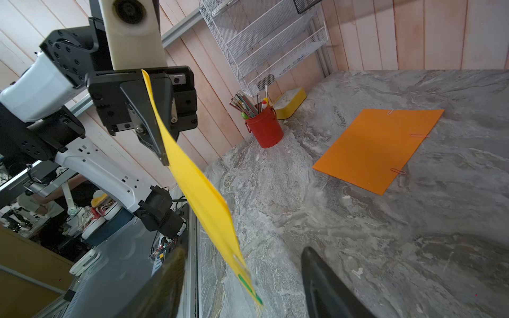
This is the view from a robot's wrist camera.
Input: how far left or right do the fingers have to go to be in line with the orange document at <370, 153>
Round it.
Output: 10 inches right
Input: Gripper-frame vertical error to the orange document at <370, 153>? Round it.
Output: 3 inches down
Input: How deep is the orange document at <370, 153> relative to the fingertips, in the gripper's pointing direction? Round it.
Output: 11 inches
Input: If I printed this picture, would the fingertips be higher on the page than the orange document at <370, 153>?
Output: no
